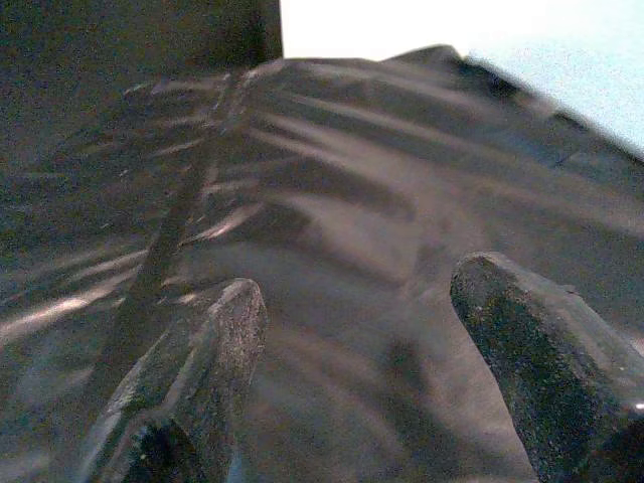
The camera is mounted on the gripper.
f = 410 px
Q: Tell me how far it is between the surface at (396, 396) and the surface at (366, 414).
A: 13 millimeters
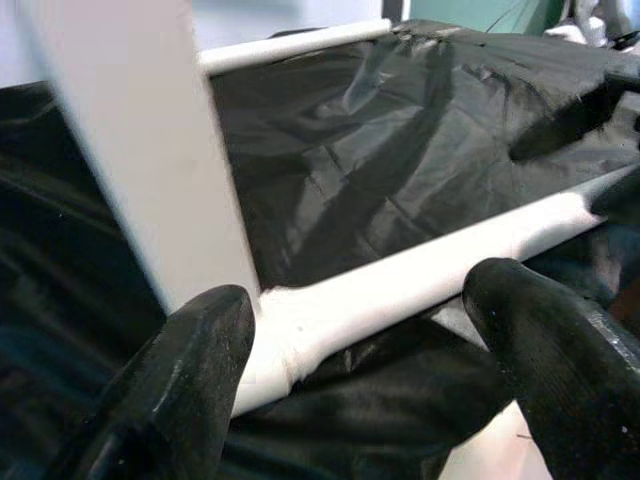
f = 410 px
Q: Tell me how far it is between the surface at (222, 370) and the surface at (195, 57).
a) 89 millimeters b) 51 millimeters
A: a) 89 millimeters
